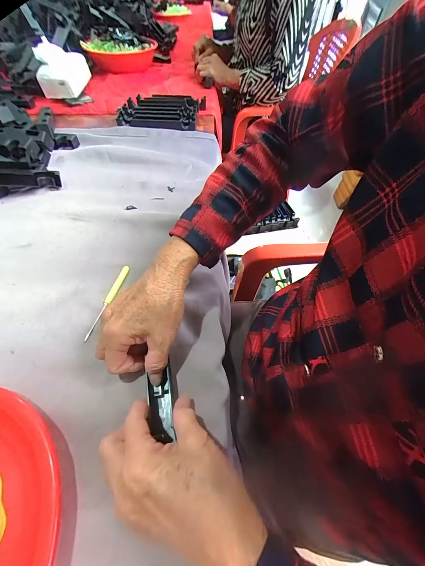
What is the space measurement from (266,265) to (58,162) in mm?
501

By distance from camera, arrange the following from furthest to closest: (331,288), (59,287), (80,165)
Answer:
(80,165)
(59,287)
(331,288)

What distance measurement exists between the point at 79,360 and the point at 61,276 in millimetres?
135

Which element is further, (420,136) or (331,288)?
(331,288)

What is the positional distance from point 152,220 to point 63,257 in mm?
149

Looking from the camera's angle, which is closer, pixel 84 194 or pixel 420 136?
pixel 420 136

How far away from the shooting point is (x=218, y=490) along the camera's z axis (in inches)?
5.91

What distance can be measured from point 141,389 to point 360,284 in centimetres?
24.6

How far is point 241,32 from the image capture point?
2.461ft

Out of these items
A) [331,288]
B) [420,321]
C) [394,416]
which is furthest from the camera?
[331,288]

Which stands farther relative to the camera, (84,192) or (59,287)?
(84,192)

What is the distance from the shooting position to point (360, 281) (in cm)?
20.5

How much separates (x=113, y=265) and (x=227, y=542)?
1.076 feet

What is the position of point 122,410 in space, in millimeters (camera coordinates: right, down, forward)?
(-97, 138, 252)

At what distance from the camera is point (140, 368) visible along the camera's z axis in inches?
10.22

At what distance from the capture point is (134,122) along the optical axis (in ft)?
1.917

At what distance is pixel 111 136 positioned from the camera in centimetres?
56.3

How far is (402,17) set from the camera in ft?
0.547

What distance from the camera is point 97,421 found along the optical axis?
24.5 centimetres

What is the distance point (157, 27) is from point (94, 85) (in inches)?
27.19

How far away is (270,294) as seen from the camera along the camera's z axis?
0.824 metres

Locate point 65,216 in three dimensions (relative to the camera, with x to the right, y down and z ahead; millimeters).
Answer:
(-264, -119, 418)

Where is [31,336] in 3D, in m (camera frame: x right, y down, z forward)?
(-0.228, 0.068, 0.294)
